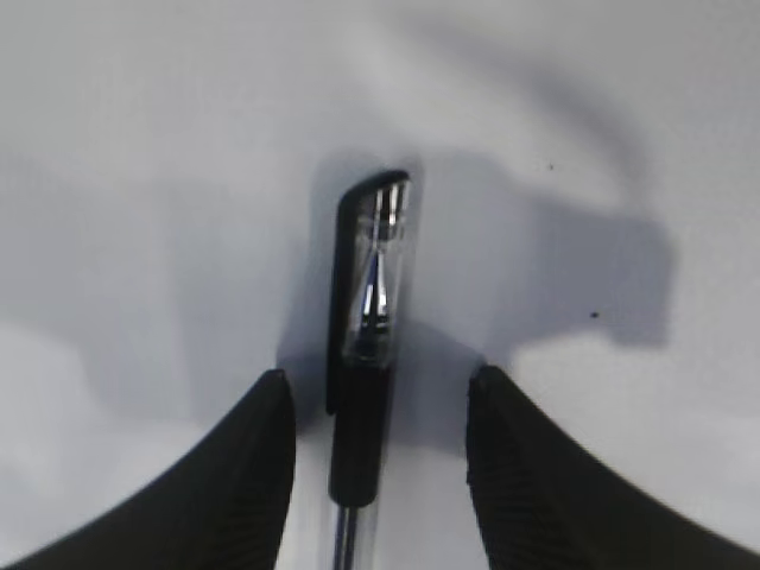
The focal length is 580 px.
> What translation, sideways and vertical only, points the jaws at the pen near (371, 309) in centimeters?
left by 0.1 centimeters and up by 1.9 centimeters
